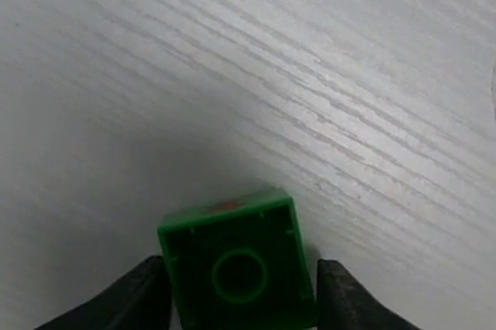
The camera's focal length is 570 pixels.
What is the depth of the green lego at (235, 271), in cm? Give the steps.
True span ≈ 3.2 cm
Endpoints: (173, 286), (304, 256)
Span in the image = √((304 − 173)² + (286 − 256)²) = 134 px
Distance from the camera = focal length × true span ÷ span in the image = 570 × 3.2 ÷ 134 = 13.6 cm
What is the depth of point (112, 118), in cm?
14.6
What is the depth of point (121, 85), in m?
0.145
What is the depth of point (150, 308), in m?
0.124
